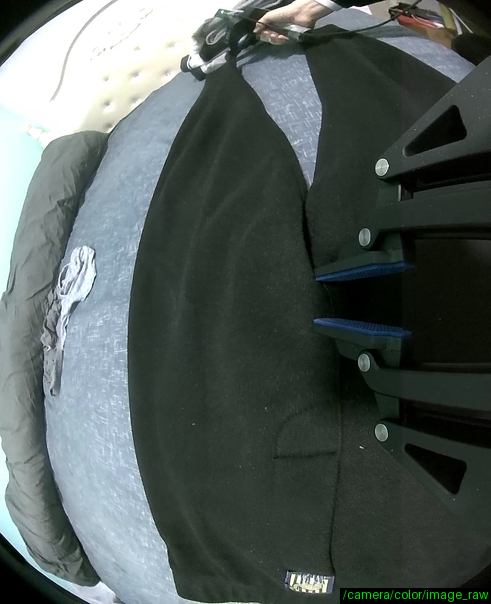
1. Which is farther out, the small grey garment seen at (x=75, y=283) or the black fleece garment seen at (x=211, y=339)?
The small grey garment.
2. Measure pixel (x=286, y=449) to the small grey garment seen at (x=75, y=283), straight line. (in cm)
About 50.8 cm.
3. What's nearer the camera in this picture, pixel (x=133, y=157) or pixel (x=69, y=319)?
Pixel (x=69, y=319).
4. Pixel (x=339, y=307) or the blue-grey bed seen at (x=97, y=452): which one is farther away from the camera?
The blue-grey bed seen at (x=97, y=452).
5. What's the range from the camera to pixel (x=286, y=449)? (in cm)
About 11.2 cm.
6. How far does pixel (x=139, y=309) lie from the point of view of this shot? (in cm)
About 21.0 cm.
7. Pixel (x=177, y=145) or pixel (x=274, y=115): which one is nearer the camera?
Pixel (x=274, y=115).
